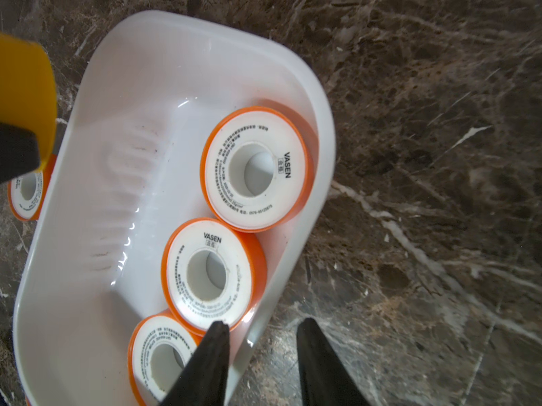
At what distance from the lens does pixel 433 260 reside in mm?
130

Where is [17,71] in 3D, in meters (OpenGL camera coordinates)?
(-0.094, 0.045, -0.080)

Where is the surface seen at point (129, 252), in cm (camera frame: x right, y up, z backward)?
(-13.0, -4.3, -20.5)

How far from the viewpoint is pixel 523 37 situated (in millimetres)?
119

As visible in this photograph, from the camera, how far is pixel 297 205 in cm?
13.1

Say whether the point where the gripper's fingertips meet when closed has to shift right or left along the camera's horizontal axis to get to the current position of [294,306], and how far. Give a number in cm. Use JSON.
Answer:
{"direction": "right", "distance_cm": 1.9}

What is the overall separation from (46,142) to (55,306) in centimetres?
14.8

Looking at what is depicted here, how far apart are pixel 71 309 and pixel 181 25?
21.7 cm

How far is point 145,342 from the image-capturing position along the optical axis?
6.52 inches

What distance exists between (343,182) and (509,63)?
9.8cm

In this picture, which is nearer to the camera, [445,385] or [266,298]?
[266,298]

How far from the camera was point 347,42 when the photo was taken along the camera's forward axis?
0.148m

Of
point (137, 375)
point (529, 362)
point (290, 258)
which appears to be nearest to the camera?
point (290, 258)

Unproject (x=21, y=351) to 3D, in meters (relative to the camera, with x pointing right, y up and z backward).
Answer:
(-0.177, -0.099, -0.156)

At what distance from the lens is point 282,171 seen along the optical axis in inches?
5.23

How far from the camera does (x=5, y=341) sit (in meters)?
0.284

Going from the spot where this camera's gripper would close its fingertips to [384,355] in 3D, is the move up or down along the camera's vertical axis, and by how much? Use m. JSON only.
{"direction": "down", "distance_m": 0.034}

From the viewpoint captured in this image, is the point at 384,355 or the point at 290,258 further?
the point at 384,355

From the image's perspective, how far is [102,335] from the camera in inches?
7.66

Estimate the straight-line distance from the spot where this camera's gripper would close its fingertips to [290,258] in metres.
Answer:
0.033

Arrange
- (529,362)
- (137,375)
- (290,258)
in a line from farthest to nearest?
1. (137,375)
2. (529,362)
3. (290,258)

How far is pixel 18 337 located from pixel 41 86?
17.4 cm

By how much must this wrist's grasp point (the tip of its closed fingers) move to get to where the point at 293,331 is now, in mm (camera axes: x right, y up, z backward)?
(18, -31, -60)

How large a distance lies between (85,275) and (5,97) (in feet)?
0.509

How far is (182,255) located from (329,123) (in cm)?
12.6

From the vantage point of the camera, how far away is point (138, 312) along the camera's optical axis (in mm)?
200

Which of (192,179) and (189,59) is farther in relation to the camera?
(192,179)
